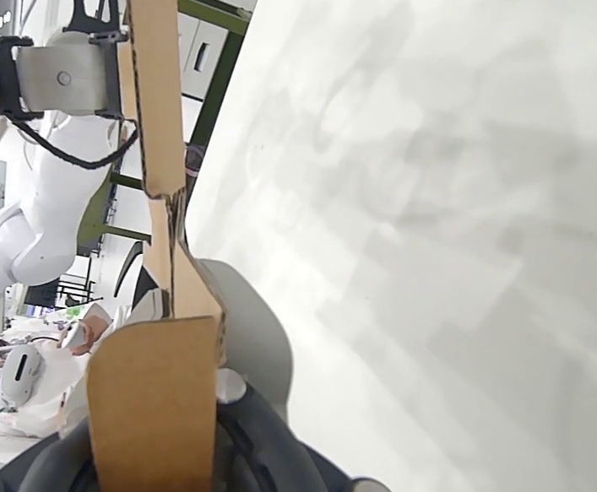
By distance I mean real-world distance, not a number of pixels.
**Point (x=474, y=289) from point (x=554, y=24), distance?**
0.124 m

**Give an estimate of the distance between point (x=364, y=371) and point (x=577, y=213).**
0.144 m

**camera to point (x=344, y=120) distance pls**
0.348 m

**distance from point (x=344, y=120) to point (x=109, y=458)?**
0.322 m

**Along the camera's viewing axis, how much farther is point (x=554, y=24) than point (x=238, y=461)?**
0.129 m

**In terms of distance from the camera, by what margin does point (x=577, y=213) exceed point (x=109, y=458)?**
0.120 m

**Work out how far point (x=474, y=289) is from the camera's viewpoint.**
0.219 m

